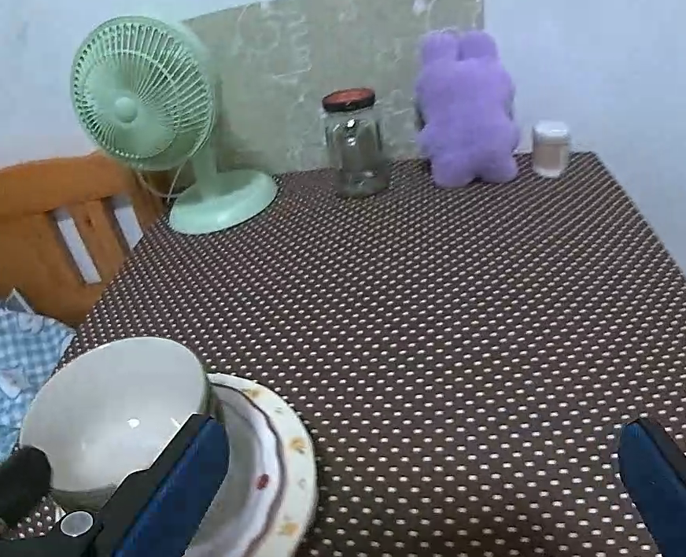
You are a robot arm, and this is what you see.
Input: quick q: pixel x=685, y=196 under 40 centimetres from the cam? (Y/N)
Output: N
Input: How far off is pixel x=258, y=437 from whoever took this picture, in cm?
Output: The camera is 31.2 centimetres from pixel x=258, y=437.
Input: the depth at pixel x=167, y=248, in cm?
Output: It's roughly 64.6 centimetres from the lens.
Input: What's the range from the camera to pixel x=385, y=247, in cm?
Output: Approximately 55.4 centimetres.
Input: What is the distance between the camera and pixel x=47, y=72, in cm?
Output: About 69.5 centimetres from the camera.
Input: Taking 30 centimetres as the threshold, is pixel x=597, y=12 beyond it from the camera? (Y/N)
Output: Y
